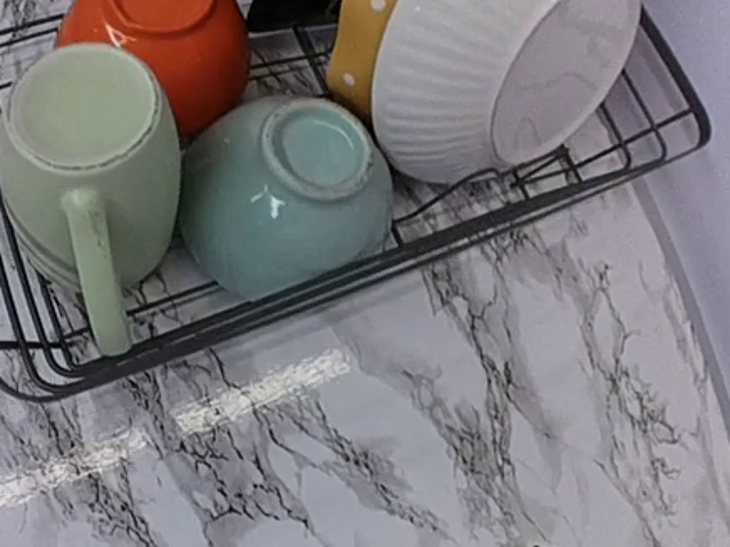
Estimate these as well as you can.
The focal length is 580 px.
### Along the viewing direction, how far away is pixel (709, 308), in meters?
0.434 m

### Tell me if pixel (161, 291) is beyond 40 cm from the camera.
nope

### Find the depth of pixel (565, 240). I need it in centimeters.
39.5 cm

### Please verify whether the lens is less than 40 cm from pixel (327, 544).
yep

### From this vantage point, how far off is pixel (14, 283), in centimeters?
26.6 cm

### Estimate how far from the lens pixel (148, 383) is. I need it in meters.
0.277 m

